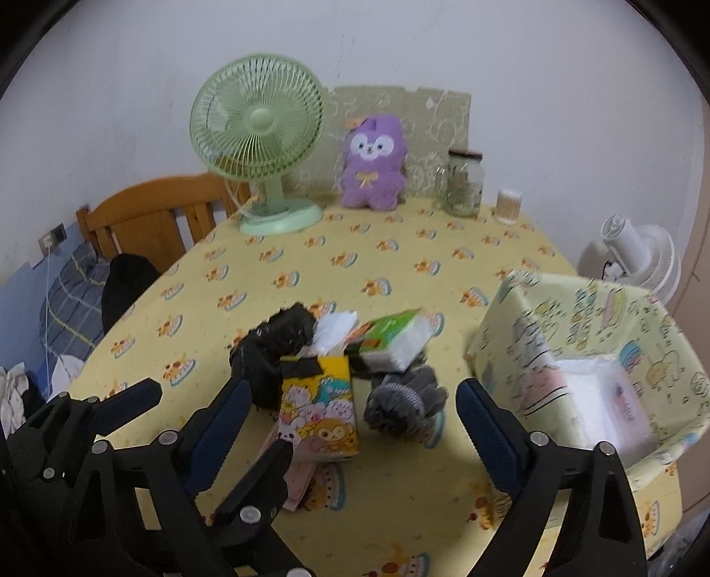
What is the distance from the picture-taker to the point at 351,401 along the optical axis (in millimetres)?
175

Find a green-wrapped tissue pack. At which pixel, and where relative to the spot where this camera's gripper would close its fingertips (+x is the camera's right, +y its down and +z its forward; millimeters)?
(393,339), offset (25, -15, 46)

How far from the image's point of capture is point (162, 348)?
0.25 meters

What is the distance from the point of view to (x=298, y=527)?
0.13 meters

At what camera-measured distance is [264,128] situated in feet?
1.04

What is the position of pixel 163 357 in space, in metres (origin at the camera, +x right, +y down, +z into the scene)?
(-0.207, 0.056, 0.243)

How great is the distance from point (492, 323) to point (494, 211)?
50.7cm

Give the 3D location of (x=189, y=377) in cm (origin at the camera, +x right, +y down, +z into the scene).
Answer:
(-15.8, 6.9, 22.4)

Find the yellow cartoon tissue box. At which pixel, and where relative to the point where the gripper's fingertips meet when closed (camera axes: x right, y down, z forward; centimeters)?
(322, 406), offset (-2.1, 2.8, 3.8)

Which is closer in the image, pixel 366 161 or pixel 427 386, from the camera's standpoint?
pixel 427 386

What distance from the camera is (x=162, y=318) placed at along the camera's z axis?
29.4 centimetres

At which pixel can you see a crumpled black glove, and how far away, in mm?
(275, 351), 207 mm

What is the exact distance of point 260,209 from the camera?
1.642ft

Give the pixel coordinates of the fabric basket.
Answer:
[665, 320]

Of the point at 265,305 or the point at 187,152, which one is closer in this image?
the point at 265,305

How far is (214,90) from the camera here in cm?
26.3

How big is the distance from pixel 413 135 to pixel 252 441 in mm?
638

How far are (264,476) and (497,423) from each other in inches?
3.32

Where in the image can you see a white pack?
(603, 399)

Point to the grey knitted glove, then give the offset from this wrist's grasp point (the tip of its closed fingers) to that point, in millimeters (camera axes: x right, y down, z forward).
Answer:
[401, 401], offset (29, 24, 35)

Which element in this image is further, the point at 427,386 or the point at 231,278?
the point at 231,278

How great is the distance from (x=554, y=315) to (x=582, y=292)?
0.03 m

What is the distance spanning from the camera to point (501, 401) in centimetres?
14.6
